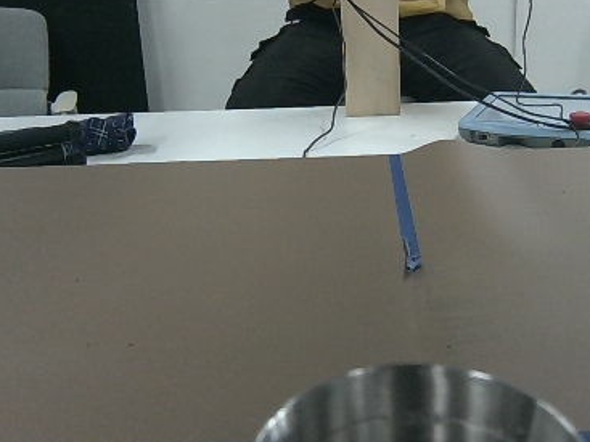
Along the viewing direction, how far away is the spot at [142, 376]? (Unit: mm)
roughly 353 mm
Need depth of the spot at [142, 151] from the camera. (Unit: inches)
roughly 44.2 in
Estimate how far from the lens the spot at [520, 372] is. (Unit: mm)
roughly 330 mm
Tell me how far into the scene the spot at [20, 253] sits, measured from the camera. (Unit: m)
roughly 0.504 m
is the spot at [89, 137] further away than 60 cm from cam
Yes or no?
yes
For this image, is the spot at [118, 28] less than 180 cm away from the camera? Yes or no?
no
